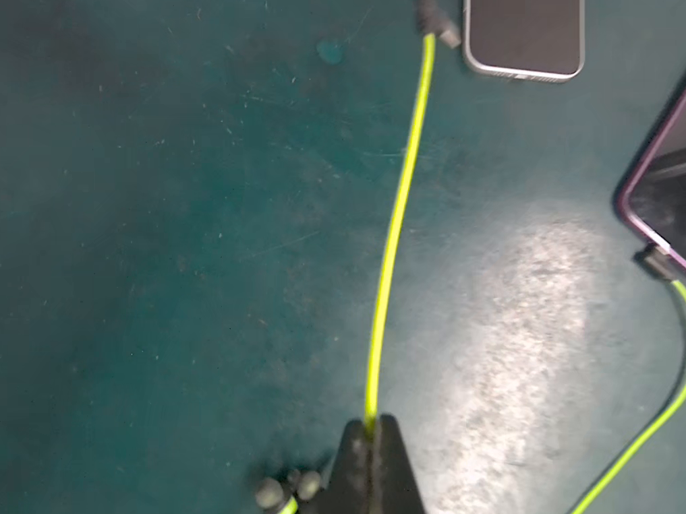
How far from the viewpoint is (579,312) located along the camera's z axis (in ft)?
0.820

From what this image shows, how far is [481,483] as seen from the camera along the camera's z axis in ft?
0.796

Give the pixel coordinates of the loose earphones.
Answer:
[399, 207]

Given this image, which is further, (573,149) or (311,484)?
(573,149)

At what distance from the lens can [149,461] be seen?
231 millimetres

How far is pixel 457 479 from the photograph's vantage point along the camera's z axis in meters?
0.242

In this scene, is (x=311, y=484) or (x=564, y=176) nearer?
(x=311, y=484)

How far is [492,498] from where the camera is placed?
0.243 metres

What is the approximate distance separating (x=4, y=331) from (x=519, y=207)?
0.264 metres

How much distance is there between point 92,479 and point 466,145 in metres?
0.240

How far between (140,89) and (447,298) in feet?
0.629

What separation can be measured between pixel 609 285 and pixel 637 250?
1.05 inches

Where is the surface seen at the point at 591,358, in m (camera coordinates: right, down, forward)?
(0.136, 0.050, 0.250)

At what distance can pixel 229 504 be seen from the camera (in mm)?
233

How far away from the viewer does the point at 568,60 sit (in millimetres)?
252

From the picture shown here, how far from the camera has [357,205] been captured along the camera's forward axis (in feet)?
0.793

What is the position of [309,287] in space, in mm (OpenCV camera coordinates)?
(-17, 13, 239)
